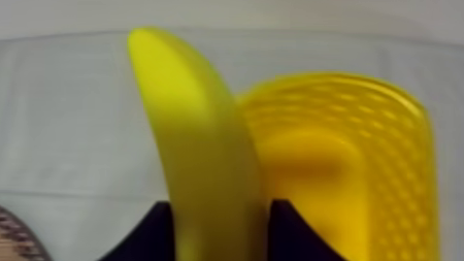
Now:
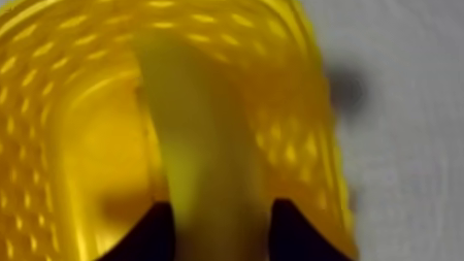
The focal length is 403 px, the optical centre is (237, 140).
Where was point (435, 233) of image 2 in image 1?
out of view
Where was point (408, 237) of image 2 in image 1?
[456, 260]
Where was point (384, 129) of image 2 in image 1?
[446, 188]
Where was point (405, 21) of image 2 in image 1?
out of view
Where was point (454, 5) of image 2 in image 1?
out of view
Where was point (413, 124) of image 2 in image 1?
out of view
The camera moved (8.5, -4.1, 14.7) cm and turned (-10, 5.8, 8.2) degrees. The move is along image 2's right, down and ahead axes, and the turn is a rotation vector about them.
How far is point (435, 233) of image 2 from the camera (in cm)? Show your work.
Same point in image 1: out of view, so can't triangulate
Depth by eye ≈ 26.3 cm
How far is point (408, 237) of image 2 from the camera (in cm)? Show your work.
Same point in image 1: (456, 260)
Lens distortion: too large to triangulate
Depth by eye ≈ 26.2 cm
